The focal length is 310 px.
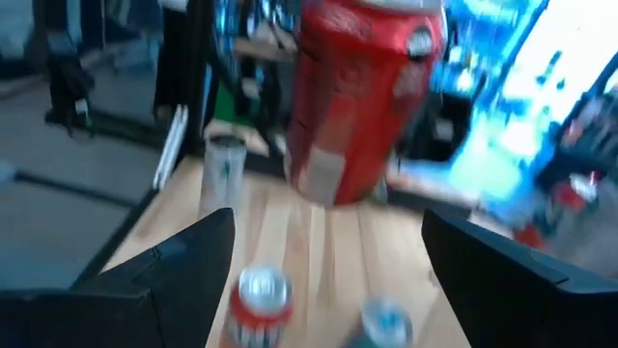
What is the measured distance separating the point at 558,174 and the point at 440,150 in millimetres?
3516

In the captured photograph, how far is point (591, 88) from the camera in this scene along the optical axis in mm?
3476

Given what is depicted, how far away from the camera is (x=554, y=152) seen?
9.872 feet

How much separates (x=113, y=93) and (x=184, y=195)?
7.907ft

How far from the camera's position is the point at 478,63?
3.86 meters

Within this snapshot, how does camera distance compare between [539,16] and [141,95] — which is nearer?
[141,95]

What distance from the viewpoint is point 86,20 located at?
2.60 m

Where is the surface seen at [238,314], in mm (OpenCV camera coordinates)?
(-63, 133, 290)

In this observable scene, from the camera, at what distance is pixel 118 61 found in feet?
9.77

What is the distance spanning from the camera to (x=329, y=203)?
7.57 inches

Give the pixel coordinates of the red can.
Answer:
[365,97]

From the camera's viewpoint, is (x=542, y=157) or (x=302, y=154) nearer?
(x=302, y=154)

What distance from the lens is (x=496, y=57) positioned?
378.0 centimetres

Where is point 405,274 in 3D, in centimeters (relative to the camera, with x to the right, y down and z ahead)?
(17.1, 17.9, 54.7)

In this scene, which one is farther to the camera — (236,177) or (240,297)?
(236,177)

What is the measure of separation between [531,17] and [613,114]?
1355mm

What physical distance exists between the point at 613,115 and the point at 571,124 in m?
0.49

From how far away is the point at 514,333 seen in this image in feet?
0.22
